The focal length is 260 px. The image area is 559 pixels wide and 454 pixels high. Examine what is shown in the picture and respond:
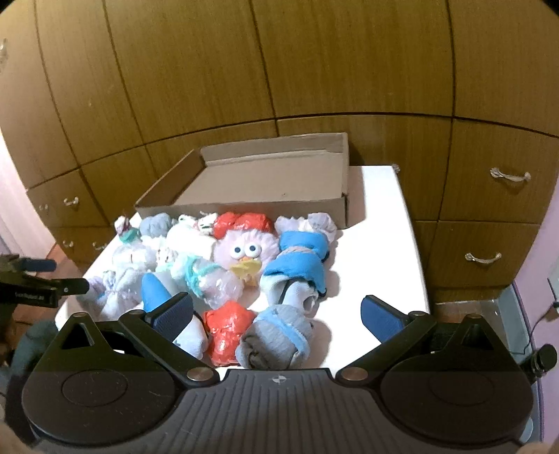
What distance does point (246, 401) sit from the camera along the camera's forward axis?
0.048 metres

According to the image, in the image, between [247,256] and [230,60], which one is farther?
[230,60]

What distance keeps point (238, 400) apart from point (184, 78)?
0.581 m

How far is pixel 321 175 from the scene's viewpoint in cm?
43.8

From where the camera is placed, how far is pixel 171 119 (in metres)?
0.513

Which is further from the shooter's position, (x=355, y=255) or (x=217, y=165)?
(x=217, y=165)

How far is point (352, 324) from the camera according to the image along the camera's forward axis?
21.8 cm

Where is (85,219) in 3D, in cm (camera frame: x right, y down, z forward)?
(-82.5, -9.5, 85.8)

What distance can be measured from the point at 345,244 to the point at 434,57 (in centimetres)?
38.3

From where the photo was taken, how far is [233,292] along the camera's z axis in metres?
0.238

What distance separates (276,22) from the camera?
0.337 meters

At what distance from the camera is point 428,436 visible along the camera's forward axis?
0.034 metres

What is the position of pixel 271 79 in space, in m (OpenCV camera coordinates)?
(-0.021, -0.305, 0.419)

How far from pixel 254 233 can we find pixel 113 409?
0.762 feet

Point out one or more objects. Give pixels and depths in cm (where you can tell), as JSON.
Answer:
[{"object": "white bench", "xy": [384, 224], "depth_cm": 31.0}, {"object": "shallow brown cardboard box", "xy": [244, 206], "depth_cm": 31.8}, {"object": "light blue band", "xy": [286, 327]}]

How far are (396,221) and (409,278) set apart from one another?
3.77 inches

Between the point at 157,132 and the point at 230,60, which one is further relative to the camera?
the point at 157,132

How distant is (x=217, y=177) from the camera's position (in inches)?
20.07
